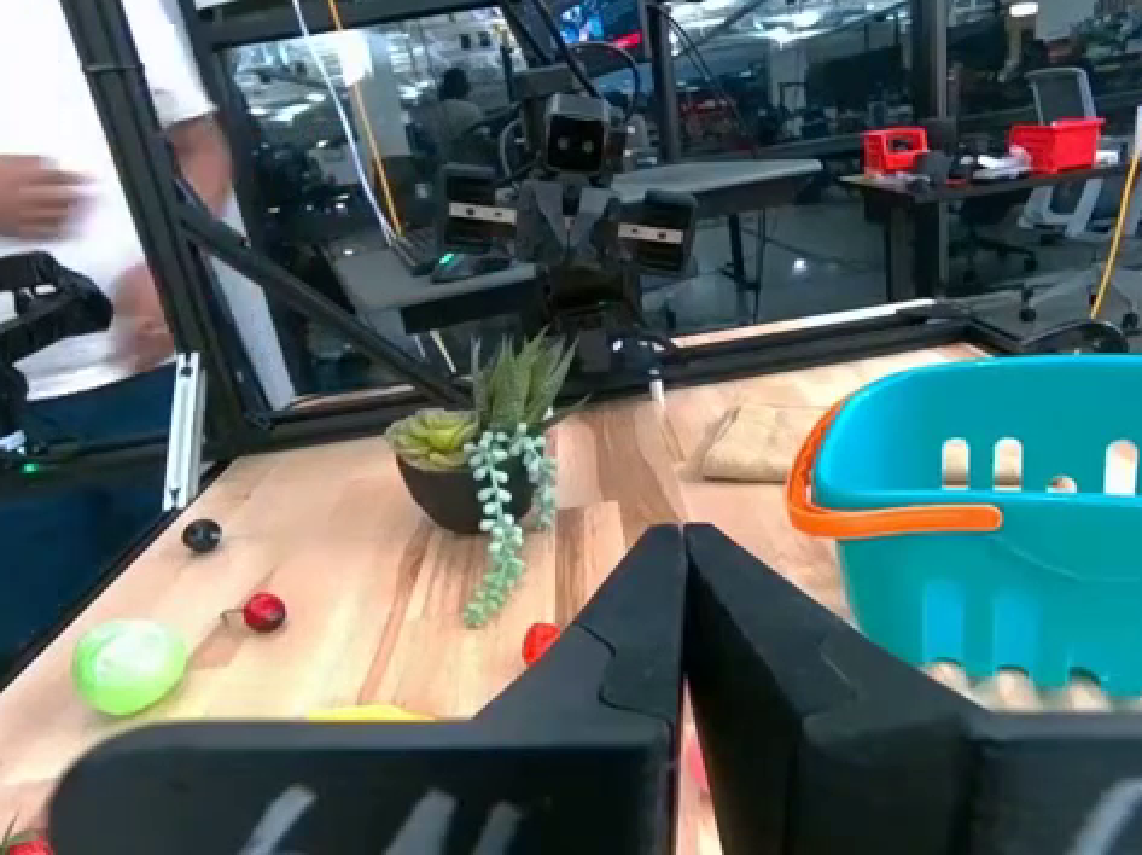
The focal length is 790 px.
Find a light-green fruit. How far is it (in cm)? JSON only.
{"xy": [129, 653], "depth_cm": 38.7}
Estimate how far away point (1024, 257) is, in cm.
387.5
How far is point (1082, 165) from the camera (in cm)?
212.1
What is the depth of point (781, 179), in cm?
129.6
